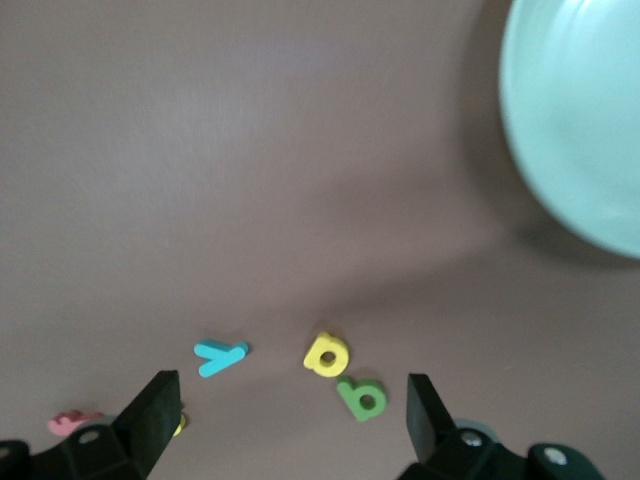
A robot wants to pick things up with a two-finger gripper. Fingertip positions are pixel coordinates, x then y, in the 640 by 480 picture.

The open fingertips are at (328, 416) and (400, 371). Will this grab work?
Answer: Yes

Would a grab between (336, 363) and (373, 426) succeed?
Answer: No

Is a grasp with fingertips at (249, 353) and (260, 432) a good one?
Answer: No

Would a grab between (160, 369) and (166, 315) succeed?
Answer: No

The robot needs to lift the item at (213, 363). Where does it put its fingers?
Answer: [[178, 328], [261, 375]]

